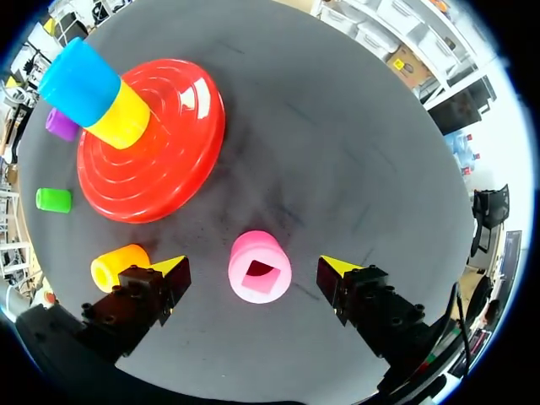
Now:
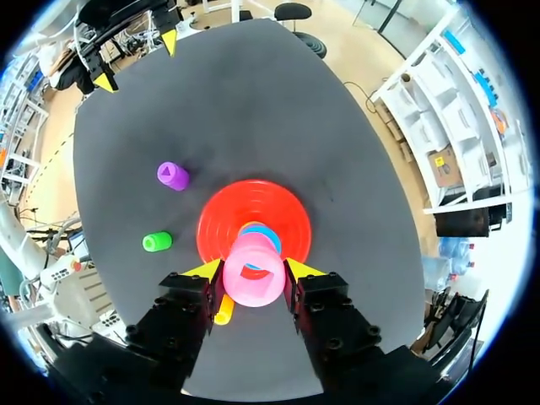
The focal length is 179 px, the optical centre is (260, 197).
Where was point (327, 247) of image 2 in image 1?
[254, 100]
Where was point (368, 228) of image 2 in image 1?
[313, 67]
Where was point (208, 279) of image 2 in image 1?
on the gripper
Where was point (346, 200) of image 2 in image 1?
[257, 48]
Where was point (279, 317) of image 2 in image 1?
[226, 261]
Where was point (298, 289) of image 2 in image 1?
on the gripper
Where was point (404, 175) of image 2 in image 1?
hidden
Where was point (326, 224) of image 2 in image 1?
[237, 75]
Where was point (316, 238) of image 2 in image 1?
[228, 95]
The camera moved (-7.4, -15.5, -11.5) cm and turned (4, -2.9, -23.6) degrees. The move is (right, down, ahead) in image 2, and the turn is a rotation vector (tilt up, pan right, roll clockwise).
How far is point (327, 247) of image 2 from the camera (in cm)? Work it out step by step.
Same point in image 1: (254, 100)
Lens distortion: too large to triangulate
Depth ≈ 26.9 cm
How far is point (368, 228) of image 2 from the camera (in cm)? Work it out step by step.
Same point in image 1: (313, 67)
Lens distortion: too large to triangulate
Depth ≈ 27.6 cm
